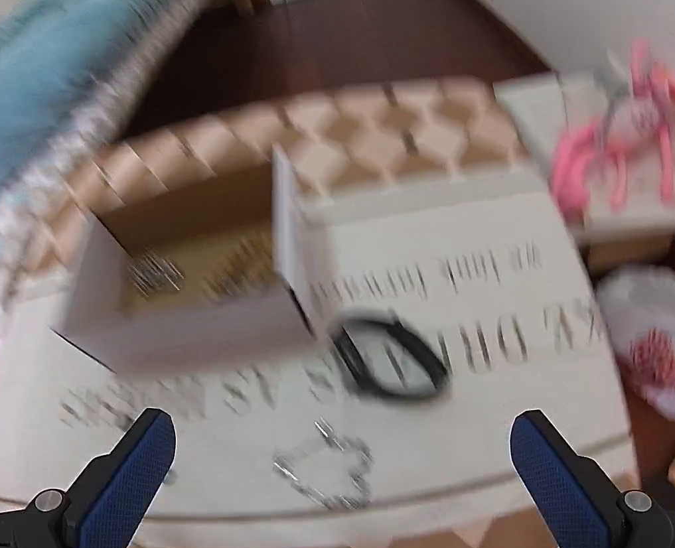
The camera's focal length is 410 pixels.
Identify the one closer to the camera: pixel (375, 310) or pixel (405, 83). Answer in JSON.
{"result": "pixel (375, 310)"}
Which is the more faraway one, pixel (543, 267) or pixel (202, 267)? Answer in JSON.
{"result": "pixel (202, 267)"}
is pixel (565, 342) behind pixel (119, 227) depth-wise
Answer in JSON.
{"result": false}
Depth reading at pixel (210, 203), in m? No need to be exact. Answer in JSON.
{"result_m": 0.33}
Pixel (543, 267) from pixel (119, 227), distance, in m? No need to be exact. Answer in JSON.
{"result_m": 0.36}
